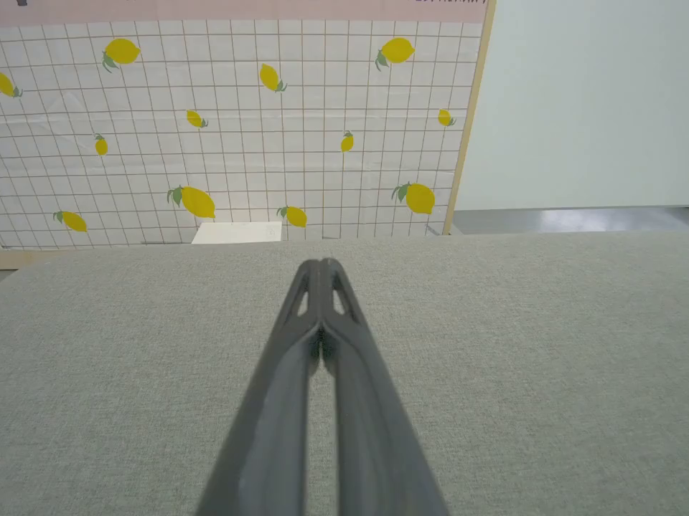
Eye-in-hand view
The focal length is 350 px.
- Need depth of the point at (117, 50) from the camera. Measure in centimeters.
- 67.9 cm.
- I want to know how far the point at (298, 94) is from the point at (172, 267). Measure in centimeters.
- 56.9 cm.
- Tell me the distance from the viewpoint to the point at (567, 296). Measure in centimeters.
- 35.6 cm.
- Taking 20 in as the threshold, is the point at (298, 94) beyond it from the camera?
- Yes.
